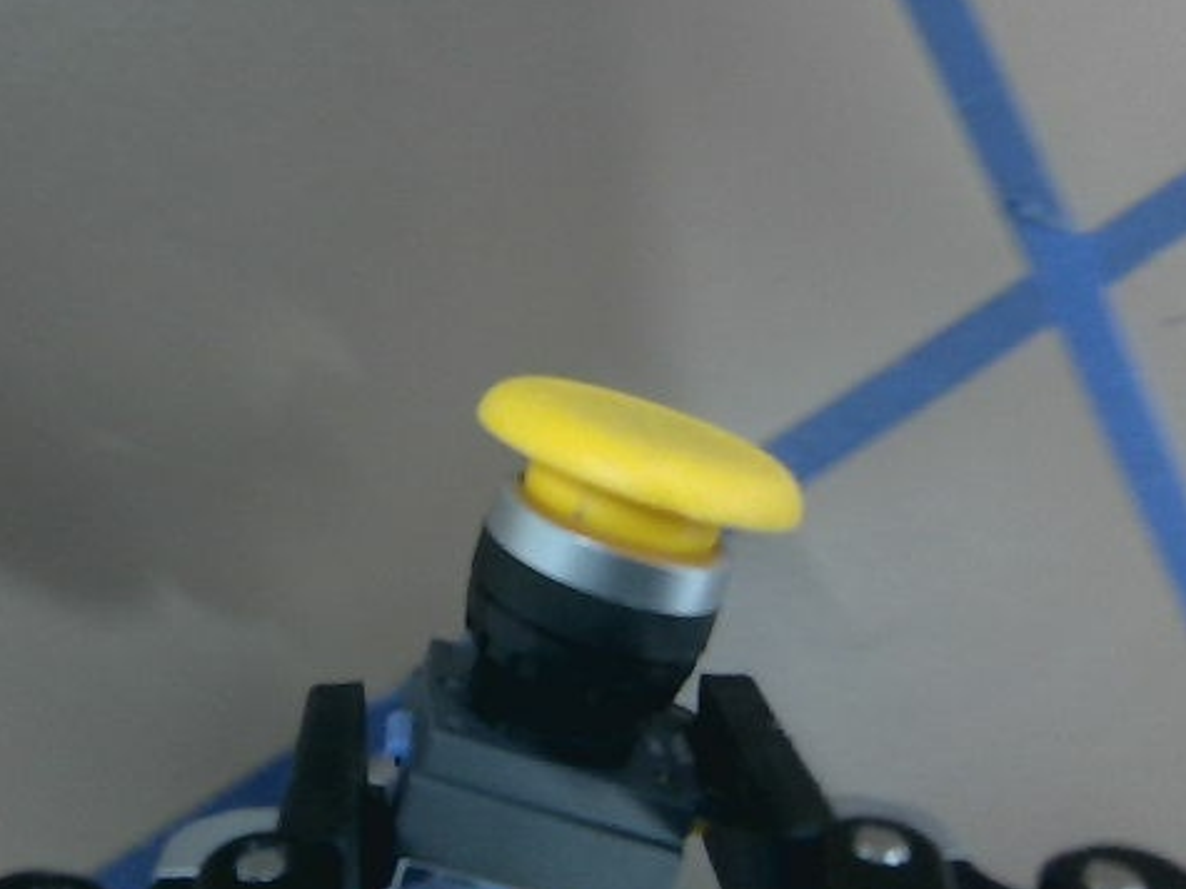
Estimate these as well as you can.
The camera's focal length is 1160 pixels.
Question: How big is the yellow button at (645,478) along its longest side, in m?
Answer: About 0.035 meters.

